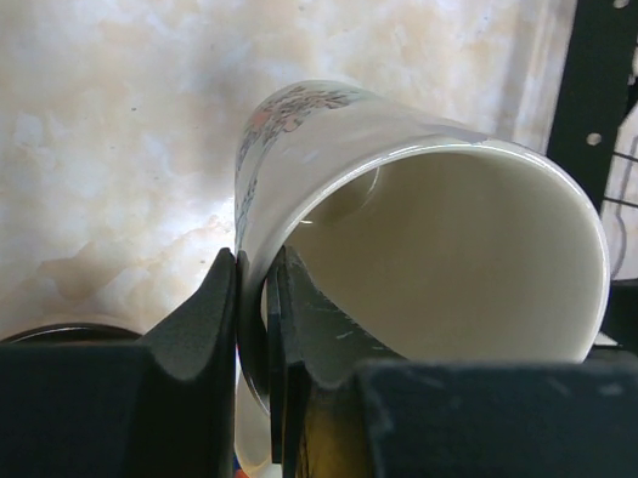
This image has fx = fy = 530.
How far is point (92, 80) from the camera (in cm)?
27.4
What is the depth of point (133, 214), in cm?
29.0
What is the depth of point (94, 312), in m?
0.287
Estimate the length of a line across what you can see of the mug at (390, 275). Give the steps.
Physical size ~ 9.3 cm
Edges: (241, 276), (609, 275)
Size in the image = sqrt((609 - 241)**2 + (276 - 275)**2) = 368 px
